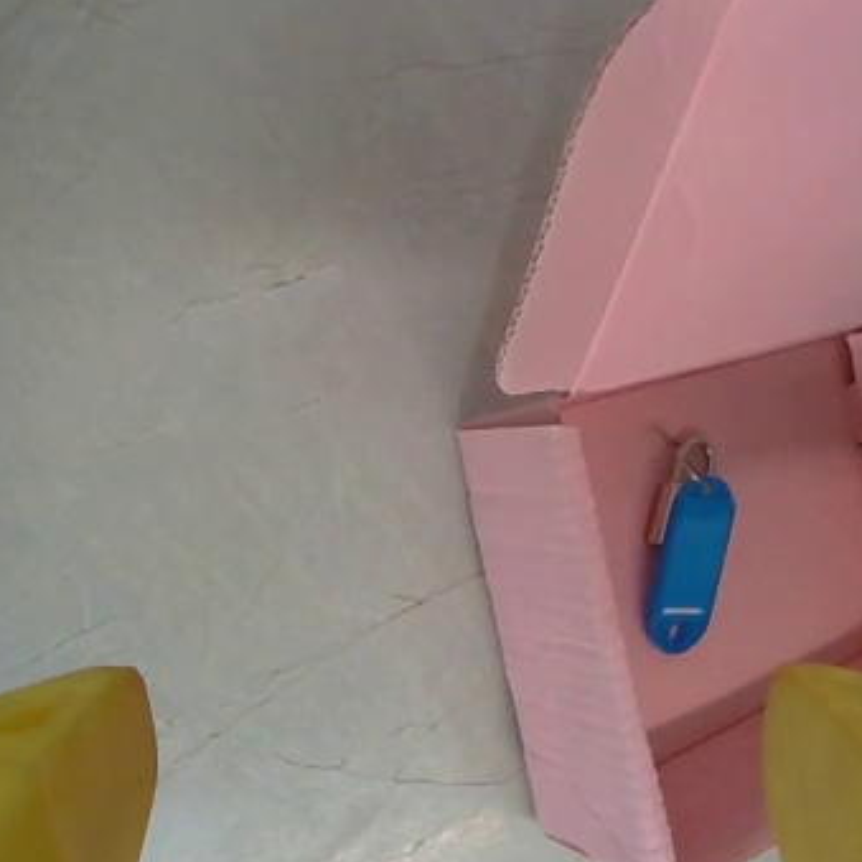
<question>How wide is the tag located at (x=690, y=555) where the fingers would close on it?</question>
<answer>The breadth of the tag located at (x=690, y=555) is about 2.1 cm.</answer>
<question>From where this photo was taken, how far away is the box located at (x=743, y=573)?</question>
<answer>The camera sees the box located at (x=743, y=573) at a depth of 28.8 cm.</answer>
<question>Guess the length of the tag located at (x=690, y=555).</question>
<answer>The actual length of the tag located at (x=690, y=555) is close to 5.8 cm.</answer>
